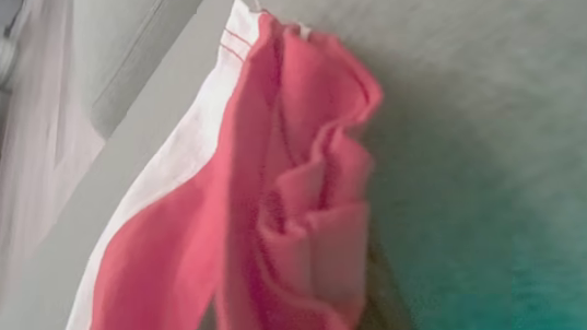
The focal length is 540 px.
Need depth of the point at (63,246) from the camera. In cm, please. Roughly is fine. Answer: 34 centimeters
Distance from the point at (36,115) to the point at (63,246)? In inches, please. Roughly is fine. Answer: 88 inches
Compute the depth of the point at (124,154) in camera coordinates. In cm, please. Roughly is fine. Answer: 30 centimeters
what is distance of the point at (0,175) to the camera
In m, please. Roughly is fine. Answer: 2.56 meters
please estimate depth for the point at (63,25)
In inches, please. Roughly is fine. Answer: 96 inches
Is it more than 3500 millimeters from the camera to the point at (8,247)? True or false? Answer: false
